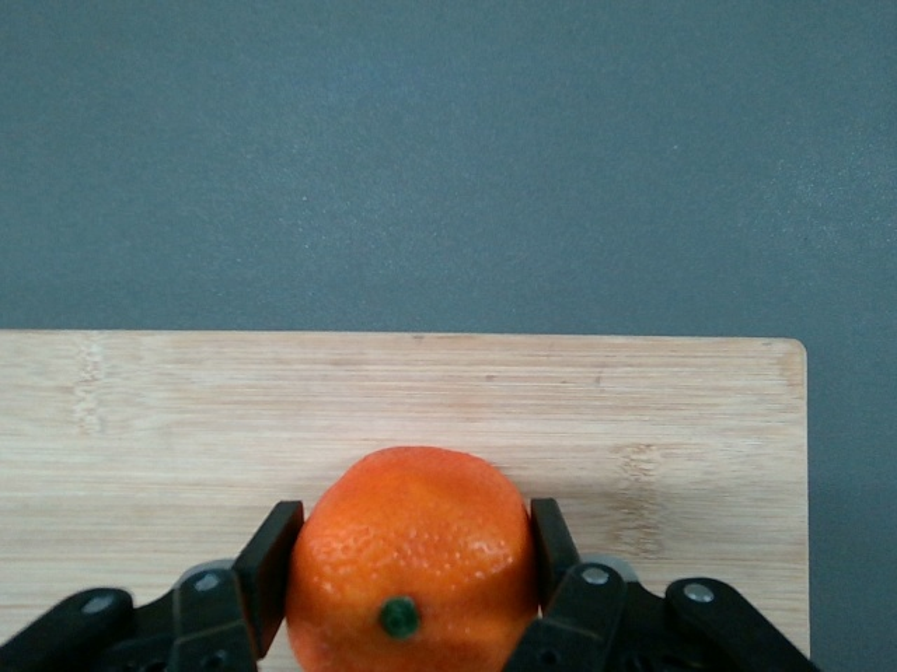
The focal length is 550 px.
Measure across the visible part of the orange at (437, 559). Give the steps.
Actual size ≈ 5.8 cm
Edge pixels: (292, 559), (533, 559)
Size in pixels = 533 − 292 = 241 px
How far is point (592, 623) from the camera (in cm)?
9.3
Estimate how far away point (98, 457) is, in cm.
18.0
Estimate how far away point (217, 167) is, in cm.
19.7
